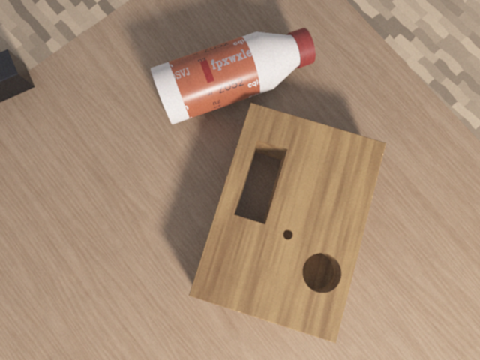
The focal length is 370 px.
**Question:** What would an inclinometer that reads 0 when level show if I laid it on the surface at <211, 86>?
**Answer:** 37 deg.

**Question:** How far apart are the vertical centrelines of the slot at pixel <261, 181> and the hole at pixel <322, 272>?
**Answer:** 3 inches.

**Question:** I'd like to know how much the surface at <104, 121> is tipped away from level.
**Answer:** 0 deg.

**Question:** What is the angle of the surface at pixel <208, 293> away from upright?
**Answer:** 90 deg.

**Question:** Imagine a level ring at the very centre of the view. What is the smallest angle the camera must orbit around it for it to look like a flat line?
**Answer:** 81 deg.

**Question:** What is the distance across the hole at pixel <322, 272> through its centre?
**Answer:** 1 inch.

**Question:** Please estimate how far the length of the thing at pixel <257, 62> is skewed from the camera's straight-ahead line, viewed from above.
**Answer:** 66 deg.

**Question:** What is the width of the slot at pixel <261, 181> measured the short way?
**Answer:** 1 inch.

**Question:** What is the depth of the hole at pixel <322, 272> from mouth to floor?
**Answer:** 1 inch.

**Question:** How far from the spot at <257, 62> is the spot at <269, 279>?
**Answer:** 6 inches.

